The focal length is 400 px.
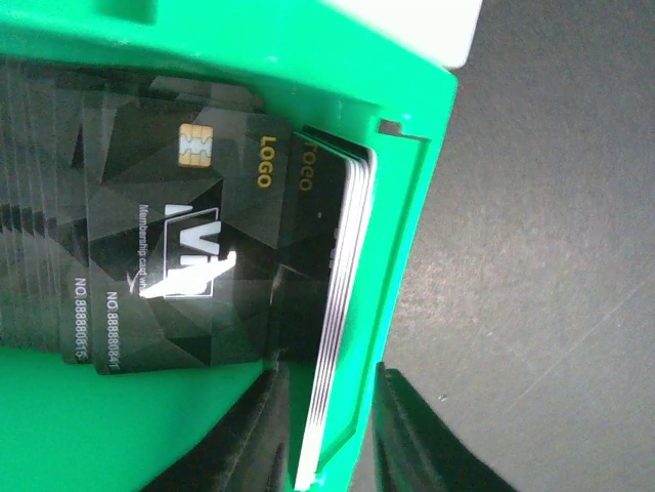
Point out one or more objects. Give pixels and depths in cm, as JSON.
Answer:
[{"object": "green tray", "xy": [409, 205], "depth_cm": 9.8}]

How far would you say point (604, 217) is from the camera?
144 millimetres

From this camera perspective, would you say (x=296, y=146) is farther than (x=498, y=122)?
No

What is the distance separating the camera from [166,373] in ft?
0.428

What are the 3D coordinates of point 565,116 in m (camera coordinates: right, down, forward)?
(0.077, -0.043, 0.130)

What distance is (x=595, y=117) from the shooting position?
0.428ft

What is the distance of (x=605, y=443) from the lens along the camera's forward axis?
184 millimetres

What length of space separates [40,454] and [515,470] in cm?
19.1

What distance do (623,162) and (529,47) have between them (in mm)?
54

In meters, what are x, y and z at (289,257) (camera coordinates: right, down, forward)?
(-0.011, 0.002, 0.111)

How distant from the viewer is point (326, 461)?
4.31 inches

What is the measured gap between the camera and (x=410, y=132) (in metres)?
0.090

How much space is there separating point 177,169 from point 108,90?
0.083 ft

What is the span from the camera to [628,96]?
12.9 cm

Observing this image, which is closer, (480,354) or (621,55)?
(621,55)

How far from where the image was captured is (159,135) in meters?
0.104

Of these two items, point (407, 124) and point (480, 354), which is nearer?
point (407, 124)

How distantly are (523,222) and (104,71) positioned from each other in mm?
137
